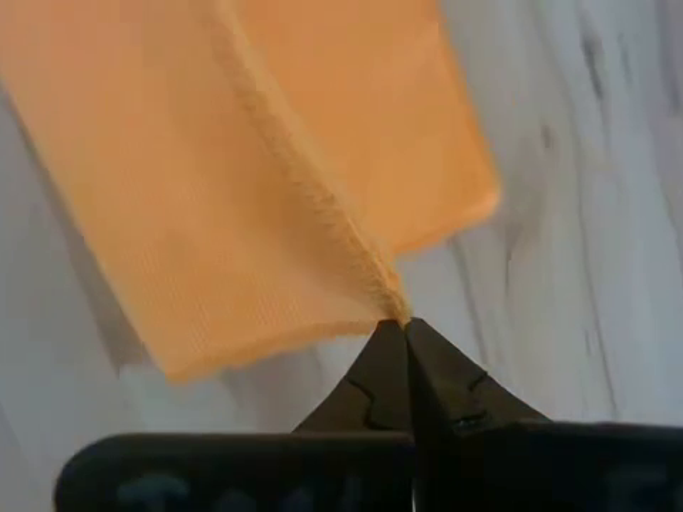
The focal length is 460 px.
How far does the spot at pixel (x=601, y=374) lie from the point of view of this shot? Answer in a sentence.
From the look of it, the spot at pixel (x=601, y=374) is 24.7 cm from the camera.
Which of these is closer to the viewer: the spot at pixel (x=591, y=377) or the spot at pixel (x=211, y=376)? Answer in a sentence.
Of the spot at pixel (x=591, y=377) and the spot at pixel (x=211, y=376), nearest the camera position is the spot at pixel (x=211, y=376).
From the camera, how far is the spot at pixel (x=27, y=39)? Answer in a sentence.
The distance from the camera to the spot at pixel (x=27, y=39) comes out to 16.7 cm.
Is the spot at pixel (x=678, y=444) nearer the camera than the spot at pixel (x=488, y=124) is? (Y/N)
Y
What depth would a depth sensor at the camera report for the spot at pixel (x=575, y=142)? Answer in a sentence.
The spot at pixel (x=575, y=142) sits 23.0 cm from the camera.
